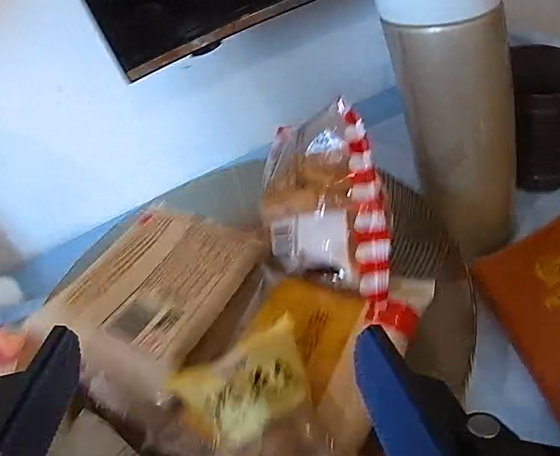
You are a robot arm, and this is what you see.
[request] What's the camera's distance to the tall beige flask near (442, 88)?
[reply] 210 millimetres
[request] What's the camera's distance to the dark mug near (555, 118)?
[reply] 259 millimetres
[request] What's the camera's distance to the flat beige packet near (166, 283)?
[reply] 243 millimetres
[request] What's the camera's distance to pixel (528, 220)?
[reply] 292 millimetres
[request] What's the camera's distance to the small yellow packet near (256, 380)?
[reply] 183 millimetres
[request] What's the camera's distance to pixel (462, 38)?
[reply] 188 millimetres
